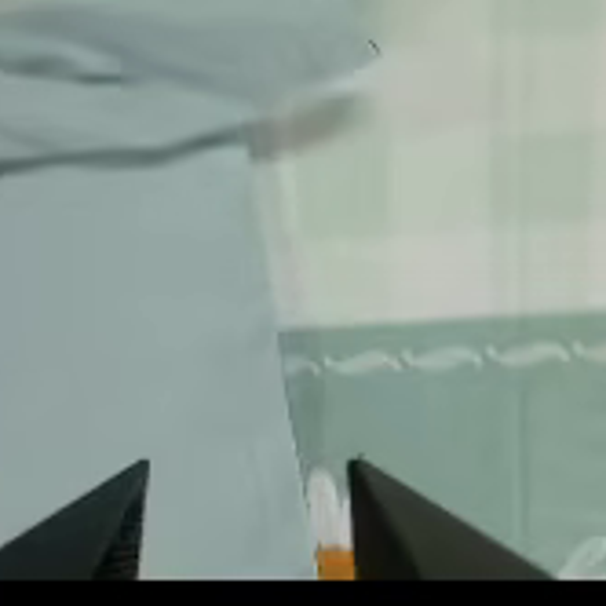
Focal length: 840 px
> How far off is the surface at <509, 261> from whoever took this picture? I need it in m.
0.359 meters.
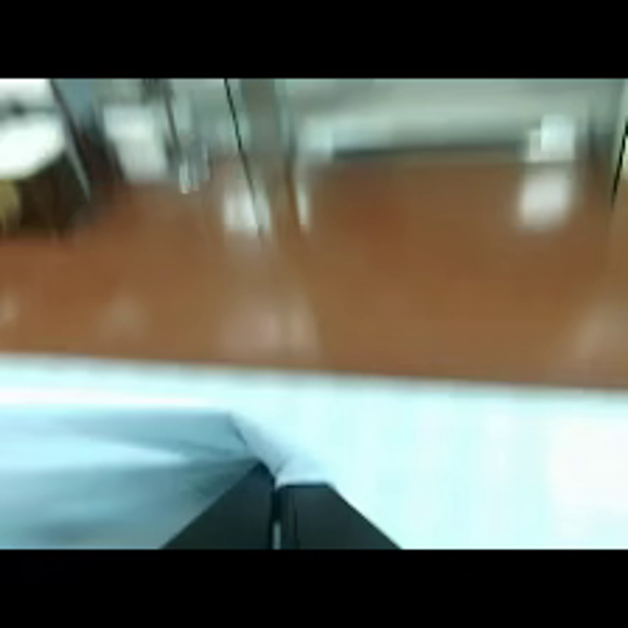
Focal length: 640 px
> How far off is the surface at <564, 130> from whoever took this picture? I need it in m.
1.213 meters.
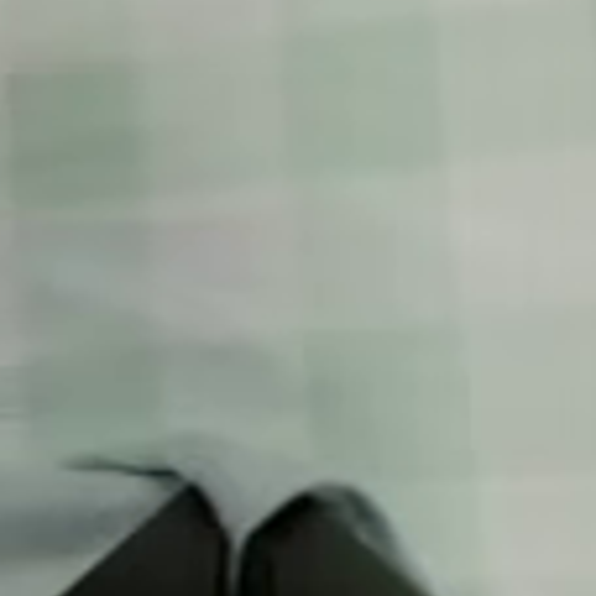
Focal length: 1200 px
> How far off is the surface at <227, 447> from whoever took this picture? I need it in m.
0.317 meters.
